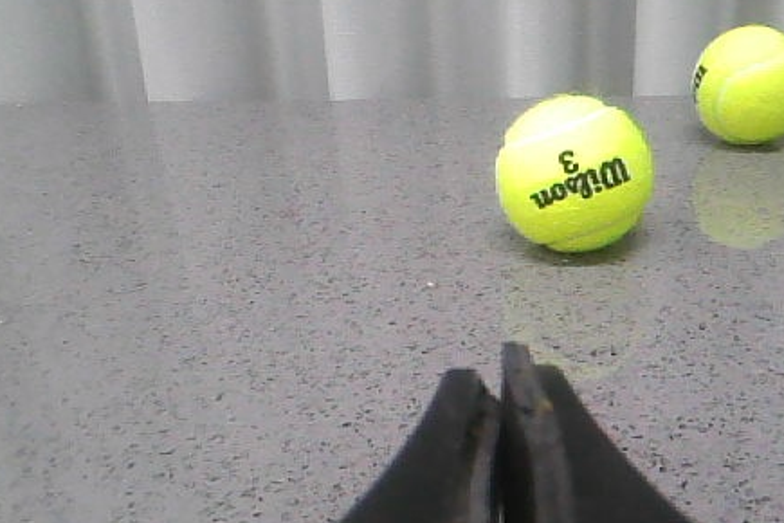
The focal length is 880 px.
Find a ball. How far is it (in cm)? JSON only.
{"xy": [574, 165], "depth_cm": 37.4}
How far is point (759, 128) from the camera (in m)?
0.522
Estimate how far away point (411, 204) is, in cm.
48.3
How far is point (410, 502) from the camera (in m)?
0.083
